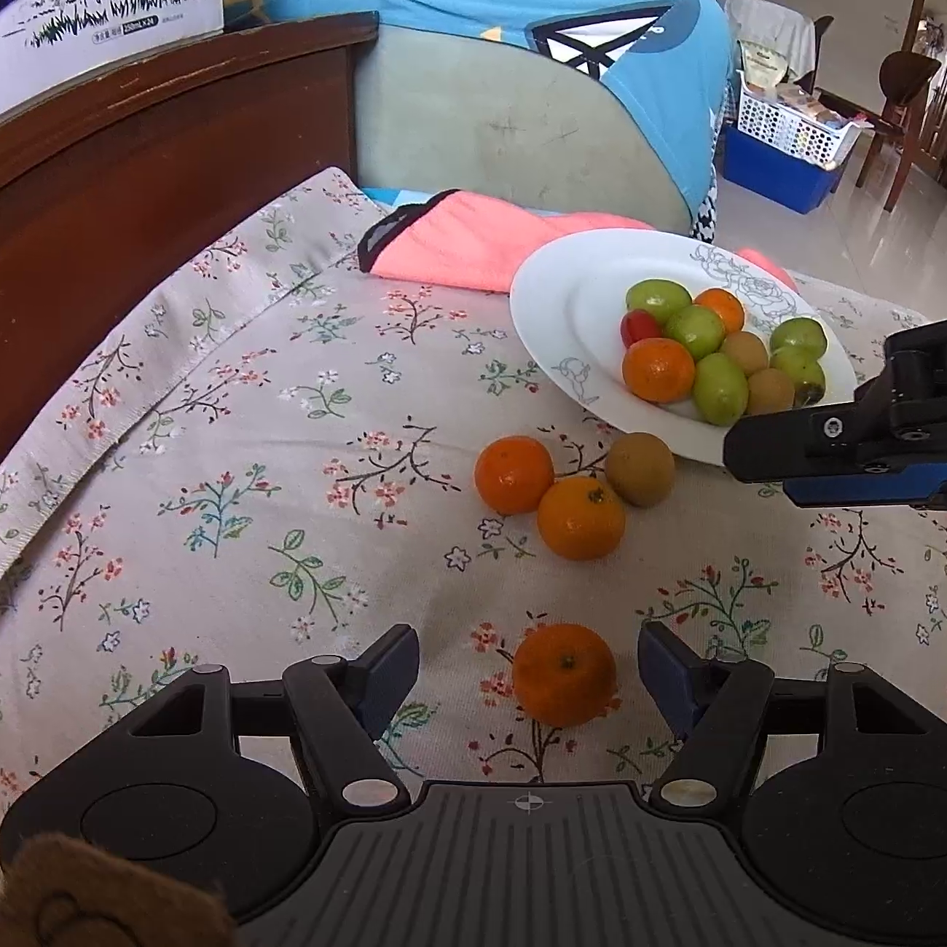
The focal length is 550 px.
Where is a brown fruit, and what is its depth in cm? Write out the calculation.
Pixel: (640, 468)
Opposite edges: (640, 433), (640, 507)
Size in the image = 507 - 433 = 74 px
Actual size ≈ 2.9 cm
Distance from the camera = focal length × actual size / size in the image = 550 × 2.9 / 74 = 21.6 cm
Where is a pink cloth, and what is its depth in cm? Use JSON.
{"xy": [458, 241], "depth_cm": 30.1}
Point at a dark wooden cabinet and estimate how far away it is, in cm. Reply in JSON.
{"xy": [130, 168], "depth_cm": 19.2}
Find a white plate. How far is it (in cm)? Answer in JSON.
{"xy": [553, 321], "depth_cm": 26.4}
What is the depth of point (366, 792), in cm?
6.1
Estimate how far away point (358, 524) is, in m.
0.201
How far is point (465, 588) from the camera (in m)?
0.188
